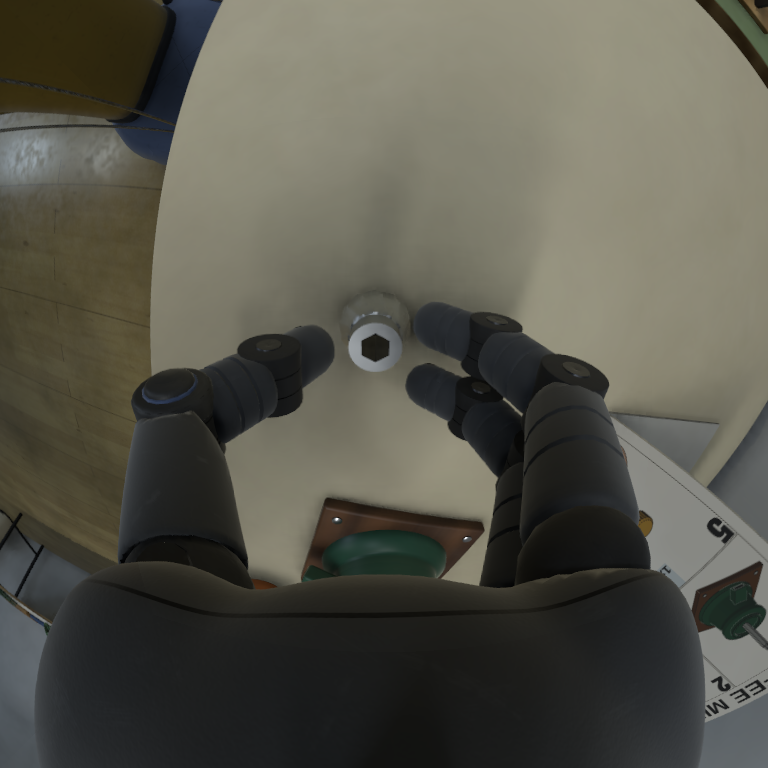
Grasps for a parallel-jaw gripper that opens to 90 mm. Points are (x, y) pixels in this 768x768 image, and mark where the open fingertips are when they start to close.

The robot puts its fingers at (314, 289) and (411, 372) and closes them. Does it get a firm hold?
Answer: Yes

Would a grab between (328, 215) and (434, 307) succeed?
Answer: No

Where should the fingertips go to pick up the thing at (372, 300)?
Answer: [[320, 323], [429, 322]]

